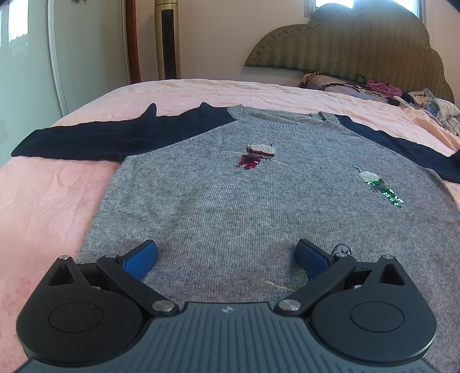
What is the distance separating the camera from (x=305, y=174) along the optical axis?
205 mm

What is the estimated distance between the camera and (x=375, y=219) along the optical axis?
0.516ft

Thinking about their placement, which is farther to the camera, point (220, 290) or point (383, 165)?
point (383, 165)

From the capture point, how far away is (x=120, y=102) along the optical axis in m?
0.43

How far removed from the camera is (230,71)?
47.90 inches

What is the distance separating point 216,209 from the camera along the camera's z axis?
0.547 feet

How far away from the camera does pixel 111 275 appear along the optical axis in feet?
0.24

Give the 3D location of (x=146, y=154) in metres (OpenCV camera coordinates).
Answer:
(-0.087, -0.040, 0.224)

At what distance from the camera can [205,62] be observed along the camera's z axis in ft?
3.89

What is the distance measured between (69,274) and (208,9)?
4.749ft

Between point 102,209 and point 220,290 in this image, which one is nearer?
point 220,290

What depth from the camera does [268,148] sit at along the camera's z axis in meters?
0.25

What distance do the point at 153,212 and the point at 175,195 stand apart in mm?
26

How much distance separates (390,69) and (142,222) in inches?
69.41

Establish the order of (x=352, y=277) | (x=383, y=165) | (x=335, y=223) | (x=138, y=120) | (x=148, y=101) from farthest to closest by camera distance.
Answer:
(x=148, y=101) > (x=138, y=120) > (x=383, y=165) > (x=335, y=223) > (x=352, y=277)

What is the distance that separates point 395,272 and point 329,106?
0.45 meters

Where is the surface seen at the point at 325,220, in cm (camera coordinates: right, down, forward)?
(7.9, 2.3, 15.8)

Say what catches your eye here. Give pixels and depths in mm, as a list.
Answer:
- padded olive headboard (359,40): 942 mm
- tall tower fan (167,37): 906 mm
- pink bedsheet (51,200): 171 mm
- small grey knit sweater (229,200): 174 mm
